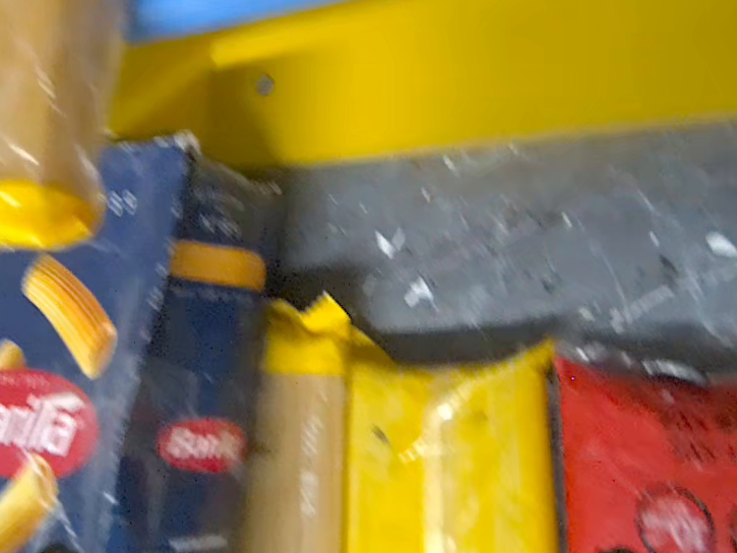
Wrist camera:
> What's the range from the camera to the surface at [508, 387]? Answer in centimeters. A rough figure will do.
25 centimeters
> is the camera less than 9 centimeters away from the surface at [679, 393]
No
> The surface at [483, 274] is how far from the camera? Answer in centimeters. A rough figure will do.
28 centimeters
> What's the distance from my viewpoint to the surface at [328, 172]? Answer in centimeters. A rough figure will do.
31 centimeters
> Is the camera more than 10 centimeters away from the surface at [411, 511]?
Yes
